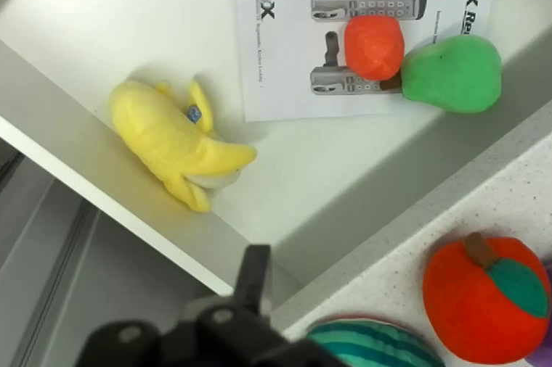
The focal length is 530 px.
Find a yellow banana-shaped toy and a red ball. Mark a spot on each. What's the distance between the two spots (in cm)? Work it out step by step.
Yellow banana-shaped toy: pixel (183, 136), depth ≈ 42.7 cm
Red ball: pixel (375, 46), depth ≈ 41.3 cm
Difference across the image ≈ 16.7 cm
Depth difference = 42.7 - 41.3 = 1.4 cm
Total distance = √(difference across the image² + depth difference²) = √(16.7² + 1.4²) = 16.8 cm
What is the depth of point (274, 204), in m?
0.525
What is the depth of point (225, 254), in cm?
48.0
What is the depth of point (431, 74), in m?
0.432
